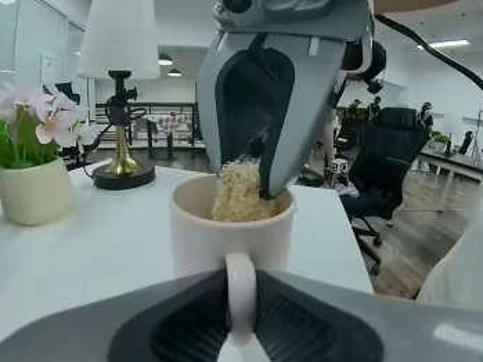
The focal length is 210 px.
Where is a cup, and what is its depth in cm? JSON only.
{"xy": [230, 234], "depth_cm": 11.1}
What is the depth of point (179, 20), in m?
3.156
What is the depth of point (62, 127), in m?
0.225
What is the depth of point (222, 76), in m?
0.136
